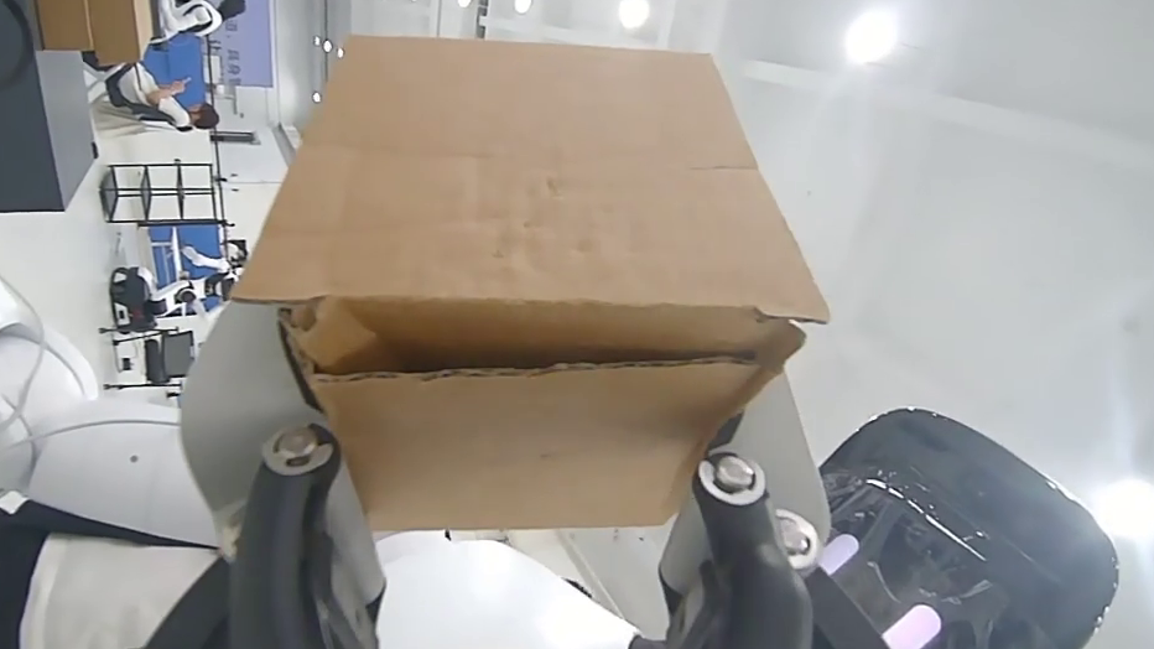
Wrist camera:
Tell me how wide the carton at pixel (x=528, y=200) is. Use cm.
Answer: 8.1 cm
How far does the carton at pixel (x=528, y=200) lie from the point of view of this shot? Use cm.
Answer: 9.2 cm
